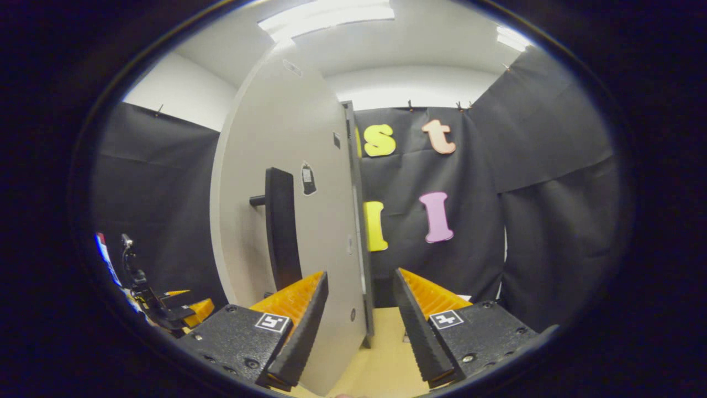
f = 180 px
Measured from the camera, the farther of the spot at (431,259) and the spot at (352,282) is the spot at (431,259).
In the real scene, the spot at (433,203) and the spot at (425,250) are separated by 26.5 cm, point to point.
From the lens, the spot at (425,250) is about 77.5 cm away.
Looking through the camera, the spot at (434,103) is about 88.3 cm away.
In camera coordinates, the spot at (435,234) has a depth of 77.6 cm.
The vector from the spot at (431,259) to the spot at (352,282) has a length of 59.1 cm.
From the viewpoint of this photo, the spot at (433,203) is 80.1 cm away.
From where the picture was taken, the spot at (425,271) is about 75.9 cm away.
